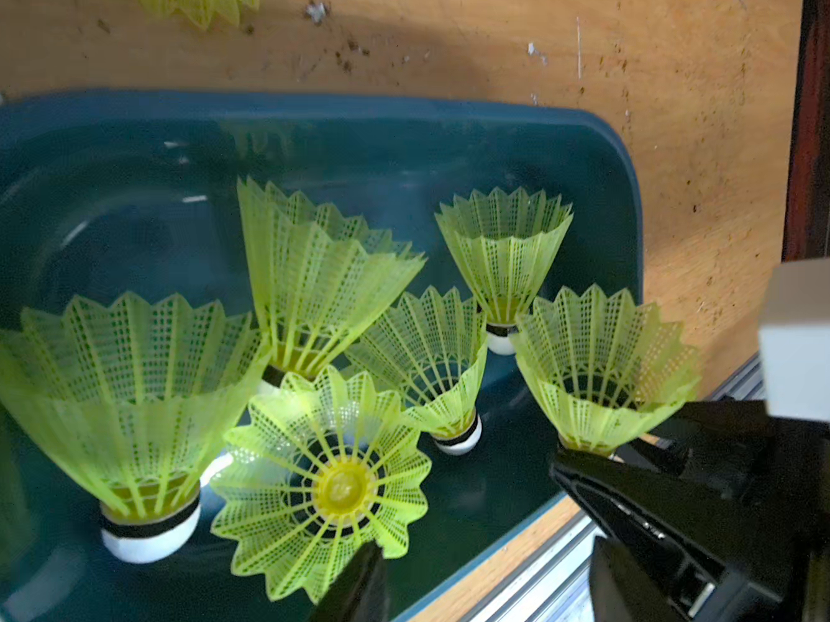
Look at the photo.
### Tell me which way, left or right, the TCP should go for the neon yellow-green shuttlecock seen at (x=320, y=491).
My answer: left.

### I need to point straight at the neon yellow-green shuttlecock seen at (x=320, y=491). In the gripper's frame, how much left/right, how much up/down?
It's 0.058 meters left and 0.035 meters down in the gripper's frame.

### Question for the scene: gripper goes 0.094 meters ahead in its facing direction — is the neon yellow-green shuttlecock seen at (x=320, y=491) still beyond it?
No

